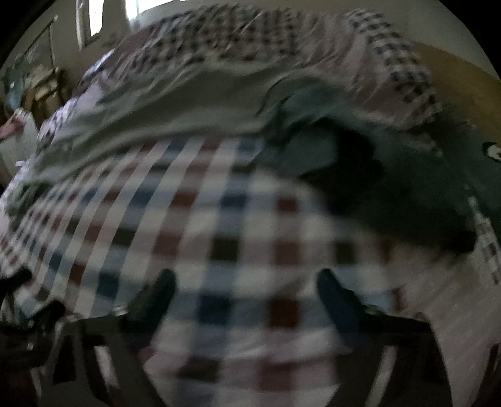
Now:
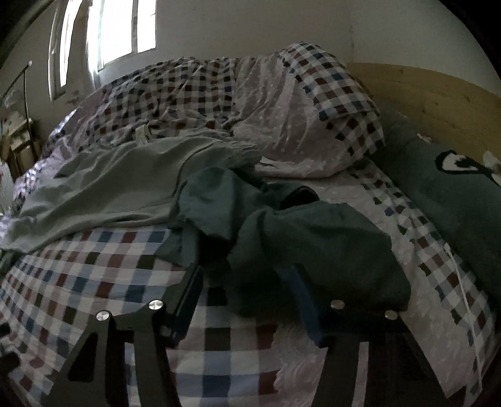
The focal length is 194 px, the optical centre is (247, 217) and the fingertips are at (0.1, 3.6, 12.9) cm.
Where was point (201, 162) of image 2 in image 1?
[298, 83]
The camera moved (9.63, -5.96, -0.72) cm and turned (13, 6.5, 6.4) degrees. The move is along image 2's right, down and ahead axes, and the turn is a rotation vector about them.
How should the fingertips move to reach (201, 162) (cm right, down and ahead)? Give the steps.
In image 1: (298, 83)
Lens distortion: too large to triangulate
Depth ≈ 29.1 cm
Right of the camera ≈ -7.2 cm
Down from the camera ≈ -8.7 cm
Offset = (right, down, depth) - fingertips = (-7.2, -8.7, 29.1) - (0.1, 3.6, 12.9) = (-7.3, -12.3, 16.2) cm
If I closed now, would that point be between the fingertips? no
